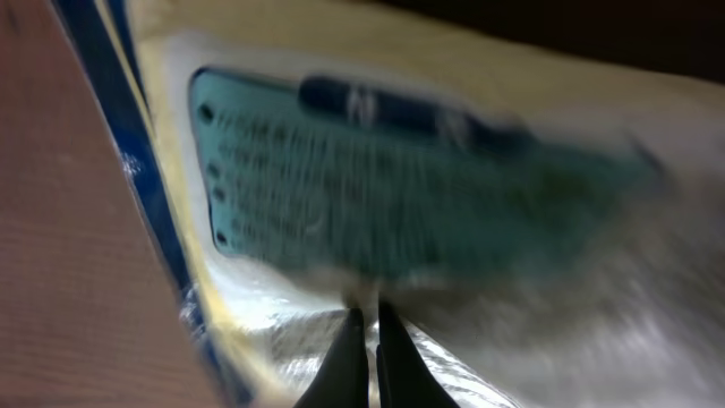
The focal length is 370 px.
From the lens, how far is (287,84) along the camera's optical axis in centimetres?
8.9

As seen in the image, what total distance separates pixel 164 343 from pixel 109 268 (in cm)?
4.1

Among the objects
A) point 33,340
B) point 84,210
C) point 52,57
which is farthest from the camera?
point 33,340

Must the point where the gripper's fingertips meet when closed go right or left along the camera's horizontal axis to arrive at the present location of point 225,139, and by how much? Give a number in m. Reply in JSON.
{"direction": "left", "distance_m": 0.035}

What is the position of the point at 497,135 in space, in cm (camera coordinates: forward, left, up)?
(9.2, -3.5, 1.7)

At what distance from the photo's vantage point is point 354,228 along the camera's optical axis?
0.108 m

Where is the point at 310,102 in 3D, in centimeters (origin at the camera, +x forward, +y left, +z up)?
(9.1, 1.2, 2.5)

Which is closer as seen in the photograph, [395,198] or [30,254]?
[395,198]

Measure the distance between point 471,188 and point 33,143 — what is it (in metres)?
0.123

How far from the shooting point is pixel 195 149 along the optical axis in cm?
10.0

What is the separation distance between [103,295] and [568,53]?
0.544 feet

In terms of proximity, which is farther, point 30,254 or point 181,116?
point 30,254

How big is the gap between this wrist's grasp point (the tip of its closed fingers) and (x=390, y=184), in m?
0.041

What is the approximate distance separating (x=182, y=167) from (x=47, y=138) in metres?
0.039

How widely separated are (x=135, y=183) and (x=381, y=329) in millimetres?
83

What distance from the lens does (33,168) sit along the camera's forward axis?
10.7cm

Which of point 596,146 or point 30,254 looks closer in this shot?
point 596,146

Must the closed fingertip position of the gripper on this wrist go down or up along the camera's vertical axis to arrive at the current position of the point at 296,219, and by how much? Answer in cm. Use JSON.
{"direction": "up", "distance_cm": 3.0}

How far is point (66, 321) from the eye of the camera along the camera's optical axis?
0.476ft

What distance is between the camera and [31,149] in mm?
104

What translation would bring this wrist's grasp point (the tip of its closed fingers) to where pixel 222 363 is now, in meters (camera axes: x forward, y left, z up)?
(0.054, 0.056, -0.031)

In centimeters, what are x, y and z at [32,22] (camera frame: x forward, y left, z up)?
(8.5, 7.7, 4.2)

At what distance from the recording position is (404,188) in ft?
0.329

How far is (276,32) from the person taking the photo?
84 mm

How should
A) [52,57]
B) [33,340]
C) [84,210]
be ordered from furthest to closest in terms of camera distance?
[33,340] → [84,210] → [52,57]

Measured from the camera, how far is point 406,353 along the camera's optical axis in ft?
0.221

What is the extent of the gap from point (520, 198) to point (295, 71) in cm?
6.8
